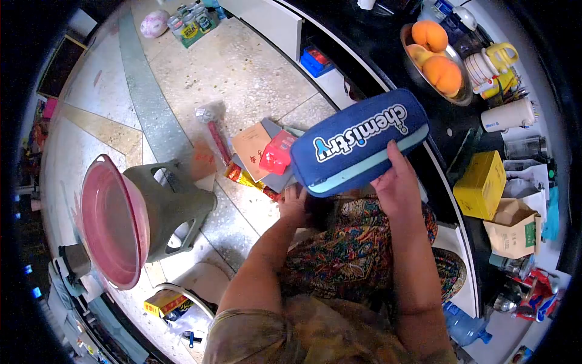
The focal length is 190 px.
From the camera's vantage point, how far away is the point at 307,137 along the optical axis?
264 millimetres

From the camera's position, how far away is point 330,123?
0.844 ft

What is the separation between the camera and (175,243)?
2.217 ft

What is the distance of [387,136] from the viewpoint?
0.238 meters

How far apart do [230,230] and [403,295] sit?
25.21 inches

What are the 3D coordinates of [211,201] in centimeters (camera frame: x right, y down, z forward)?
(-35.3, 4.9, 67.7)

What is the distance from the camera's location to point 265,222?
0.702 m

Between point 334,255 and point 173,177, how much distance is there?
28.28 inches

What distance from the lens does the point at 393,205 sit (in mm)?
248

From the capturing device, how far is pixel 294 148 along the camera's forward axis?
0.268 metres

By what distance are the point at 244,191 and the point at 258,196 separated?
0.189 feet

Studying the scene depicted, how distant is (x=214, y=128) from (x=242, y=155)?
175 mm

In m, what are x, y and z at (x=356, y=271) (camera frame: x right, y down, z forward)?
(0.094, 0.139, 0.282)

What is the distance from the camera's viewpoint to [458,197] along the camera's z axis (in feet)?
1.028

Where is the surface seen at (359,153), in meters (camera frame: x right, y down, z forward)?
(0.082, -0.050, 0.249)

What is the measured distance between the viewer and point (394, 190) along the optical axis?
0.242 metres

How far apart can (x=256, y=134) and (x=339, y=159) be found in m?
0.454

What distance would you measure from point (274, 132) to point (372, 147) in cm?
45.8
